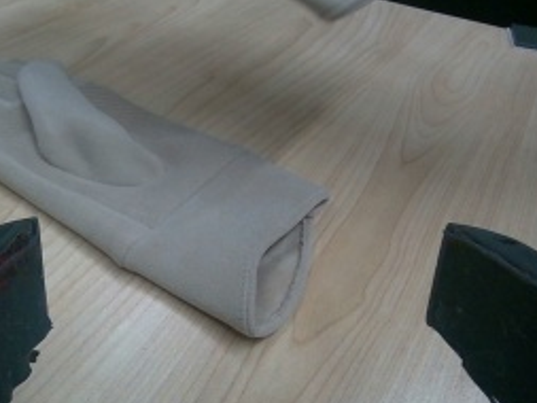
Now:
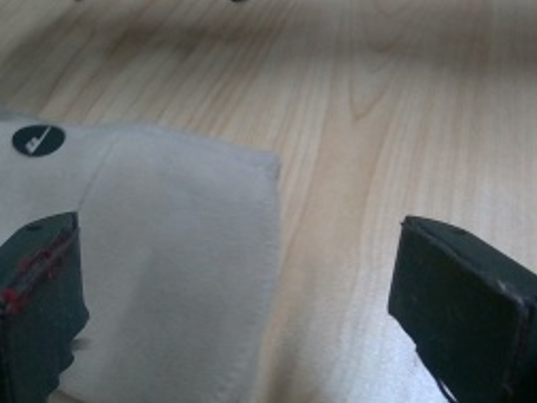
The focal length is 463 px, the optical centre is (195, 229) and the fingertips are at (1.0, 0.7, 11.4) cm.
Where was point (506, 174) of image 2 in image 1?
[519, 219]
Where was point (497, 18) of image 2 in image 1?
[533, 121]
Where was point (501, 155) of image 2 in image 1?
[518, 207]
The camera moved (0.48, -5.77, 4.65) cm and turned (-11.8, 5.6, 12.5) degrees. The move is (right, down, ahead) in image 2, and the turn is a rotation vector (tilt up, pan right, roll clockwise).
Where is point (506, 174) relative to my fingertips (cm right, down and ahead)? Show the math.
Same point in image 1: (519, 219)
Lens distortion: small
Corrected for the turn = (519, 219) rotated by (11.8, -5.6, -12.5) degrees = (448, 61)
Shift in y = 61 − 174 = -113 px
Pixels from centre = 61 − 229 = -168 px
Depth = (focal length × move down − pixels from centre × move ahead) / shift = (463 × (-5.77) − (-168) × 4.65) / (-113) = (-2671.51 − (-781.2)) / (-113) = -1890.31 / (-113) = 16.7 cm
Right of the camera = (x − centre x) × depth / focal length = (506 − 195) × 16.7 / 463 = 11.2 cm
Down from the camera = (y − centre y) × depth / focal length = (174 − 229) × 16.7 / 463 = -2.0 cm
From the fingertips = (right, down, depth) − fingertips = (11.2, -2.0, 16.7) − (1.0, 0.7, 11.4) = (10.2, -2.7, 5.3) cm
Between the fingers? no
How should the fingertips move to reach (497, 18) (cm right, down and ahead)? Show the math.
Same point in image 1: (533, 121)
Lens distortion: small
Corrected for the turn = (533, 121) rotated by (11.8, -5.6, -12.5) degrees = (452, -45)
Shift in y = -45 − 18 = -63 px
Pixels from centre = -45 − 229 = -274 px
Depth = (focal length × move down − pixels from centre × move ahead) / shift = (463 × (-5.77) − (-274) × 4.65) / (-63) = (-2671.51 − (-1274.1)) / (-63) = -1397.41 / (-63) = 22.2 cm
Right of the camera ≈ 14.7 cm
Down from the camera ≈ -10.3 cm
From the fingertips = (right, down, depth) − fingertips = (14.7, -10.3, 22.2) − (1.0, 0.7, 11.4) = (13.7, -11.0, 10.8) cm
Between the fingers? no
